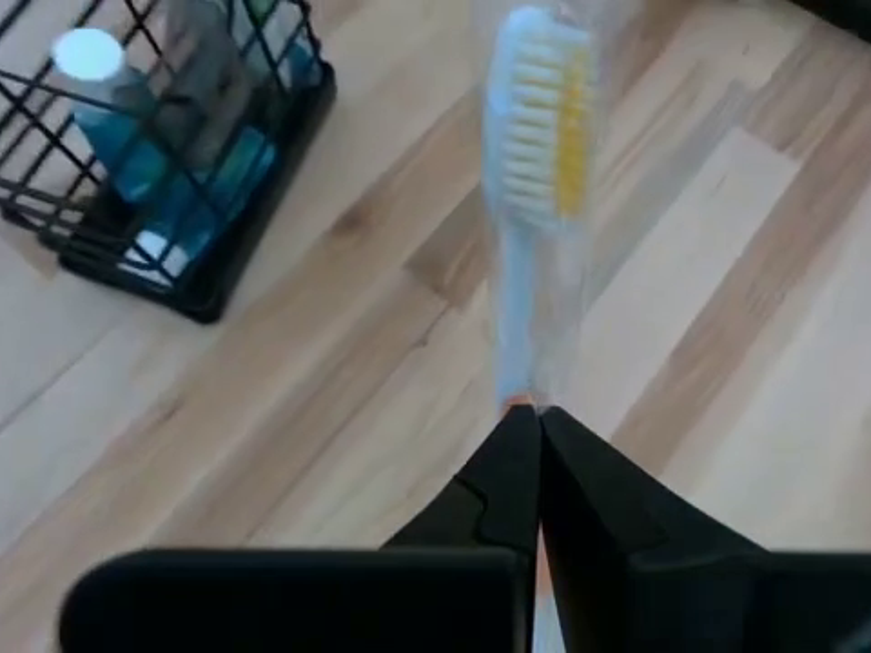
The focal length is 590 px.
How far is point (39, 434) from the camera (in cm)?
26.5
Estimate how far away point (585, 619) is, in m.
0.073
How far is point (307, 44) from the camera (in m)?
0.291
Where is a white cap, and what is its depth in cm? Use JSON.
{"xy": [88, 48], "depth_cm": 21.3}
